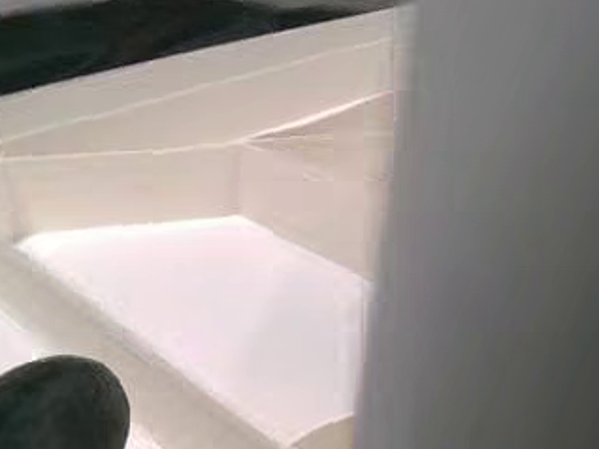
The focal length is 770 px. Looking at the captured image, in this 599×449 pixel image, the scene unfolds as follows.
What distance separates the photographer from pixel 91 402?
89 millimetres

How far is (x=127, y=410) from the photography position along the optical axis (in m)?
0.101

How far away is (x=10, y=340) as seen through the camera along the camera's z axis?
0.643ft

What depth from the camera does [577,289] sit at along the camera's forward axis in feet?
0.252

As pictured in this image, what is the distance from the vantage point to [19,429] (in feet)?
0.233

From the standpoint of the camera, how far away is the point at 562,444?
0.075 m
